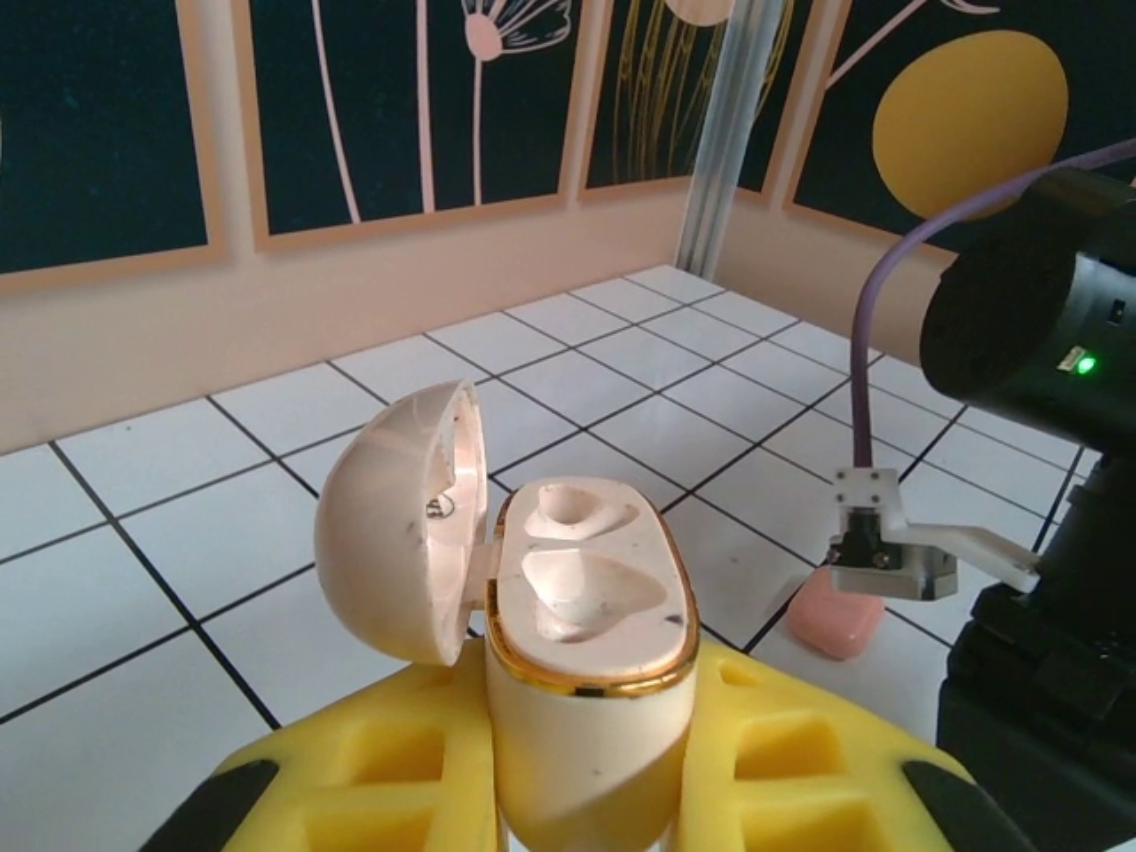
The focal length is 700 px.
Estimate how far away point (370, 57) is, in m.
0.494
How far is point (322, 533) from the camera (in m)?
0.072
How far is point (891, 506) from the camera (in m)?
0.270
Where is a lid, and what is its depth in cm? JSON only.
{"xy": [400, 515], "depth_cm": 6.8}
